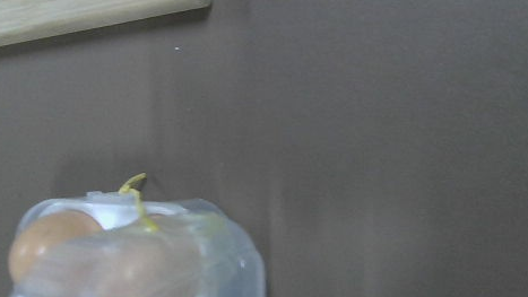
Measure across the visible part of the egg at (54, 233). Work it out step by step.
True span ≈ 4.1 cm
Opposite edges: (8, 263), (86, 214)
Span in the image = sqrt((86 - 8)^2 + (263 - 214)^2) = 92 px
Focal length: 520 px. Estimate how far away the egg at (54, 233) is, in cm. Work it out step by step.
Distance from the camera = focal length * true span / span in the image = 520 * 4.1 / 92 = 23.2 cm
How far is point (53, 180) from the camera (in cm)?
29.4
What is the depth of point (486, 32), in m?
0.22
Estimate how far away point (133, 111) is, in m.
0.28
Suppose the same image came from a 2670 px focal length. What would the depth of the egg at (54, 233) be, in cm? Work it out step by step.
Distance from the camera = focal length * true span / span in the image = 2670 * 4.1 / 92 = 119.0 cm
